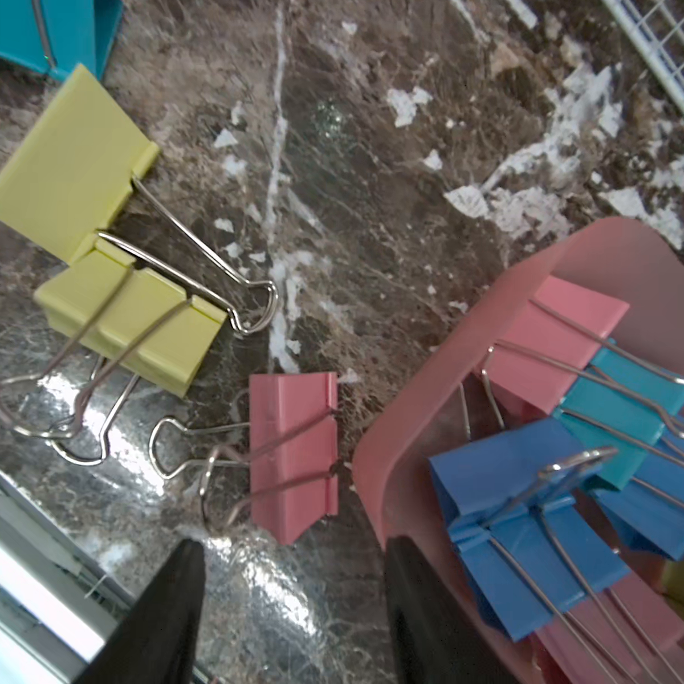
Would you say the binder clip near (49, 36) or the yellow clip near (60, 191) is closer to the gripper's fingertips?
The yellow clip

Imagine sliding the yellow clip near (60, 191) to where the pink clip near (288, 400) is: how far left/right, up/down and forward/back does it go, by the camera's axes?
Right by 7.2 centimetres, down by 6.2 centimetres and forward by 0.4 centimetres

